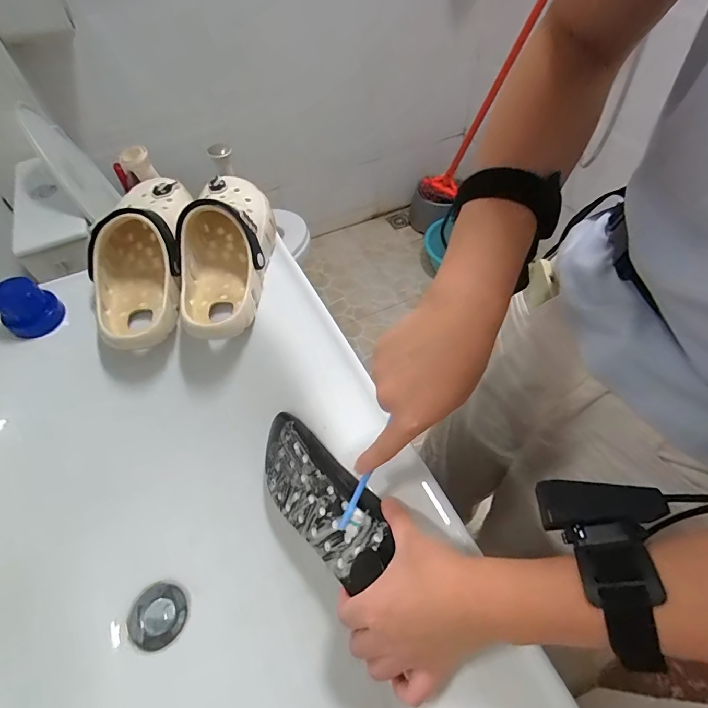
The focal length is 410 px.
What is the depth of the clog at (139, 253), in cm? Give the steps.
Opposite edges: (146, 181), (126, 350)
Physical size ≈ 20.7 cm
Size in the image = √((146 − 126)² + (350 − 181)²) = 170 px
Distance = focal length × physical size / size in the image = 410 × 20.7 / 170 = 49.9 cm
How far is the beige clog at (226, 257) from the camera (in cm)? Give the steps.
Opposite edges: (224, 176), (224, 339)
Physical size ≈ 19.9 cm
Size in the image = 339 − 176 = 163 px
Distance = focal length × physical size / size in the image = 410 × 19.9 / 163 = 50.1 cm
